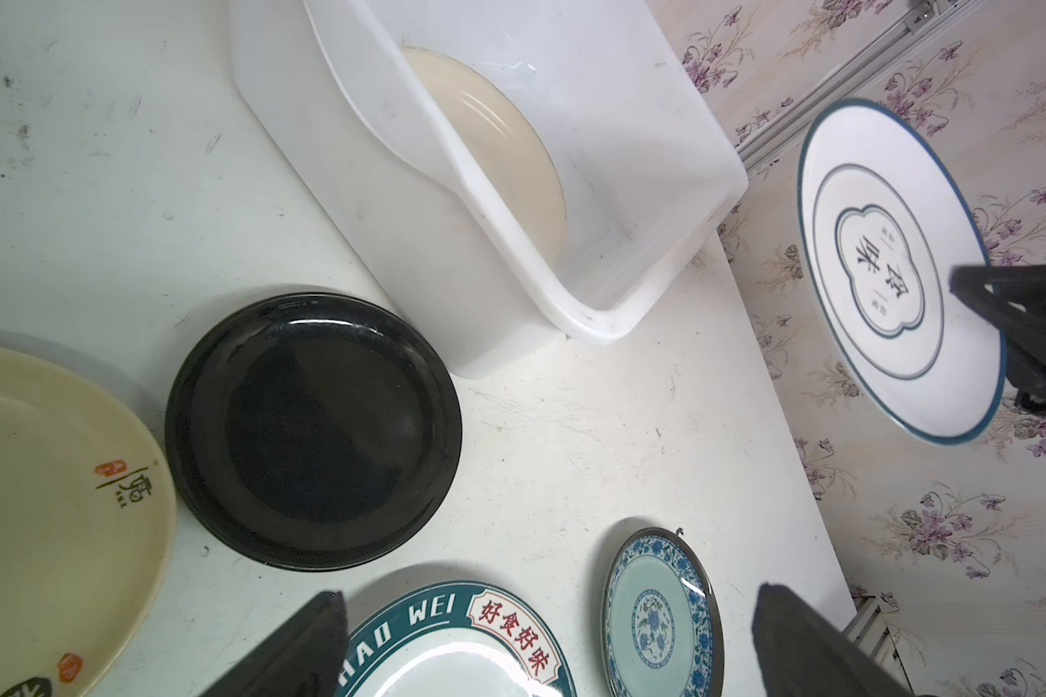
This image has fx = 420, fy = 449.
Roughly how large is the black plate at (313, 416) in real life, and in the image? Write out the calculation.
True size ≈ 14.5 cm
Edges: (313, 293), (313, 570)
Size in pixels = 570 - 293 = 277 px
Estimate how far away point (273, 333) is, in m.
0.237
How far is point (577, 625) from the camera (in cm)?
31.4
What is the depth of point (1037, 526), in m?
0.550
